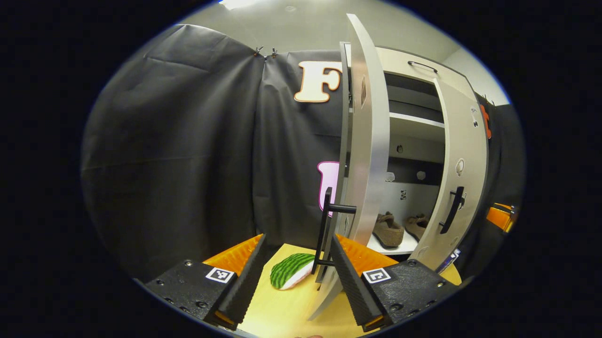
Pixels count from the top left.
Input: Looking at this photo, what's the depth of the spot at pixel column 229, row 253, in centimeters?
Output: 9.0
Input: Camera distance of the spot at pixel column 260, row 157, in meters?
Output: 0.720
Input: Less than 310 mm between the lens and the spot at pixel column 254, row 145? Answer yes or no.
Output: no
